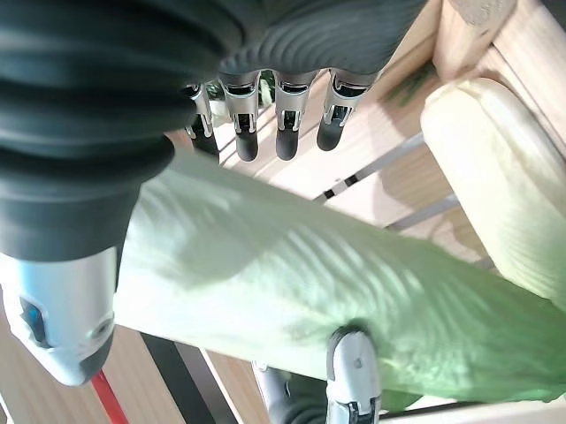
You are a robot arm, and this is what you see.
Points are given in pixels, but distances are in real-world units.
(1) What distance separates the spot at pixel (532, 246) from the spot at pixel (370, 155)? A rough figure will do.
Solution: approx. 8 inches
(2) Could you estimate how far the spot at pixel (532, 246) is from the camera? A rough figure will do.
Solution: approx. 9 inches
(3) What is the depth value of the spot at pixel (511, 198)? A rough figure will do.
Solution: approx. 9 inches
